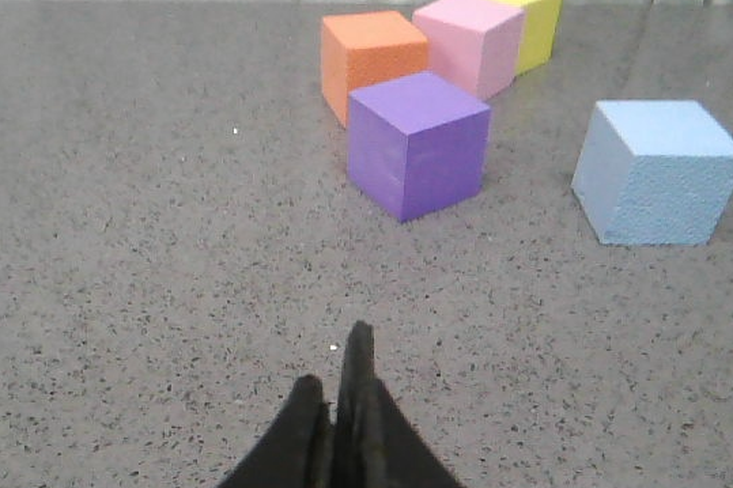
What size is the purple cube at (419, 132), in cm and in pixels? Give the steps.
Actual size: about 8.9 cm
Opposite edges: (417, 217), (421, 73)
Size in pixels = sqrt((421 - 417)^2 + (217 - 73)^2) = 144 px
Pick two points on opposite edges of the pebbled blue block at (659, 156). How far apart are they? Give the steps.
Actual size: about 8.3 cm
Opposite edges: (659, 99), (659, 245)
Size in pixels = 245 - 99 = 146 px
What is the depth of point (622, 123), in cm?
36.2
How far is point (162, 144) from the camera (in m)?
0.46
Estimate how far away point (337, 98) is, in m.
0.48
